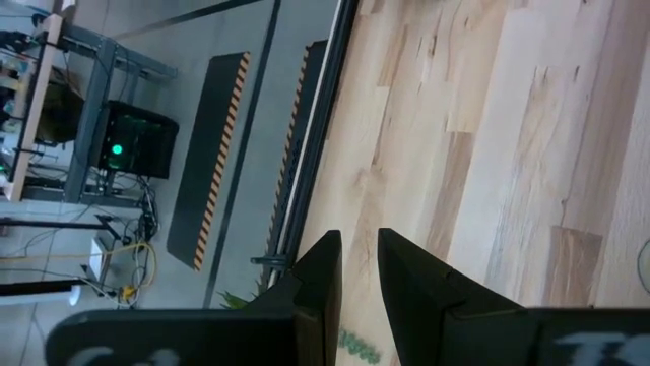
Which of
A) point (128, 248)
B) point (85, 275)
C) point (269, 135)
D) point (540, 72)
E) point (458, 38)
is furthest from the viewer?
point (85, 275)

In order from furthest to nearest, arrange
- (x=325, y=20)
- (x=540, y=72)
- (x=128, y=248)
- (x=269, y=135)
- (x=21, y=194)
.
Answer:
(x=128, y=248) → (x=21, y=194) → (x=269, y=135) → (x=325, y=20) → (x=540, y=72)

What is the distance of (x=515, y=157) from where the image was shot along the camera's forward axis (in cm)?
35.7

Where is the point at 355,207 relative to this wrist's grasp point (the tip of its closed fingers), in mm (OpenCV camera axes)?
(30, 12, 366)

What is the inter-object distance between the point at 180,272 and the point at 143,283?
1.869ft

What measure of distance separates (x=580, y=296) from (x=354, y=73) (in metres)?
0.40

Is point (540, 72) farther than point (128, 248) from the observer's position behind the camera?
No

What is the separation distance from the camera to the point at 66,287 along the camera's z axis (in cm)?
300.2

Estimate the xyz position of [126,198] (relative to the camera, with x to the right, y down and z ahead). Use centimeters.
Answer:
(-178.6, 11.0, 288.9)

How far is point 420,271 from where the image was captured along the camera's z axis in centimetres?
7.3

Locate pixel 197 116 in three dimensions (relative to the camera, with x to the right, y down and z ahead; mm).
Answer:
(-1008, -539, 2528)

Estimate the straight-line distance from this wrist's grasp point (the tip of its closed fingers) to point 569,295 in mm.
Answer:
310

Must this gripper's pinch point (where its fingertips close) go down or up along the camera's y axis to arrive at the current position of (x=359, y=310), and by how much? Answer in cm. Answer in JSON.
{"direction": "down", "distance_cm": 15.0}

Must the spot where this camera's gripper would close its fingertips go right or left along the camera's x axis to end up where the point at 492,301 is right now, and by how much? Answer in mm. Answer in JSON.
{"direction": "right", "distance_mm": 20}

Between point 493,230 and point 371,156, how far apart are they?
0.19 meters

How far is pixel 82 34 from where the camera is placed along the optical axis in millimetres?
2446

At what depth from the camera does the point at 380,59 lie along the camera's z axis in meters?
0.49

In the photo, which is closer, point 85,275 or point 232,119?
point 232,119

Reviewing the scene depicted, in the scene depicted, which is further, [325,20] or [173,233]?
[173,233]

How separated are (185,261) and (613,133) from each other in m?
2.50

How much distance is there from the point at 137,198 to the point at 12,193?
0.90m

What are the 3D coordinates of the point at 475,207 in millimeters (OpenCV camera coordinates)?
(169, 25, 375)

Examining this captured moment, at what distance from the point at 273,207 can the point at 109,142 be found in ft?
4.88

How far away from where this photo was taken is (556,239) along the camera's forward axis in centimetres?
32.4

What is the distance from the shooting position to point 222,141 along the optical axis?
7.418 feet

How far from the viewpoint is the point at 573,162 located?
32.4 cm

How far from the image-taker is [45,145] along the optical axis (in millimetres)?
2446
